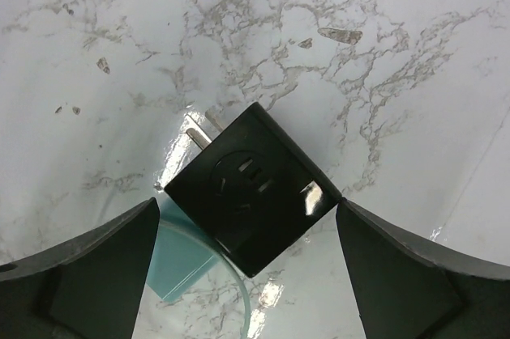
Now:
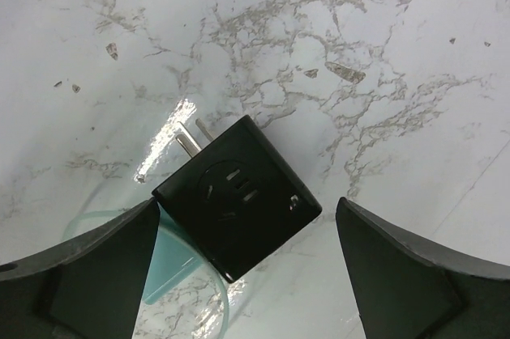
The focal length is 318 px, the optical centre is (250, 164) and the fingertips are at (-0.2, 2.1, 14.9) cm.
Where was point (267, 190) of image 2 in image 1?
[282, 178]
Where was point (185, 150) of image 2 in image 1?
[196, 144]
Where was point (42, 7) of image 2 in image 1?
[28, 38]
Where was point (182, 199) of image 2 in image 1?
[195, 195]
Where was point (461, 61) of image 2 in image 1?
out of view
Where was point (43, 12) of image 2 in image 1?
[30, 42]
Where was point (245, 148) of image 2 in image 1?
[255, 136]
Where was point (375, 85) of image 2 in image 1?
[375, 41]
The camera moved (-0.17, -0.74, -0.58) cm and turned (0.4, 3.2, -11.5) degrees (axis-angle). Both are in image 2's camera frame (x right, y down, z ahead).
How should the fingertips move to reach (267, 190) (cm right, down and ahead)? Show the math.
In image 1: (282, 178)
Lens distortion: small
Corrected for the turn = (282, 178) rotated by (-0.4, -3.2, 11.5) degrees = (261, 184)
Disparity in x = 261 - 267 = -6 px, too small to triangulate
Depth ≈ 14.8 cm
Right of the camera = (x - centre x) * depth / focal length = (267 - 250) * 14.8 / 318 = 0.8 cm
Down from the camera = (y - centre y) * depth / focal length = (190 - 164) * 14.8 / 318 = 1.2 cm
From the fingertips = (right, down, depth) - fingertips = (0.8, 1.2, 14.8) - (-0.2, 2.1, 14.9) = (1.0, -0.9, -0.1) cm
Between the fingers? maybe
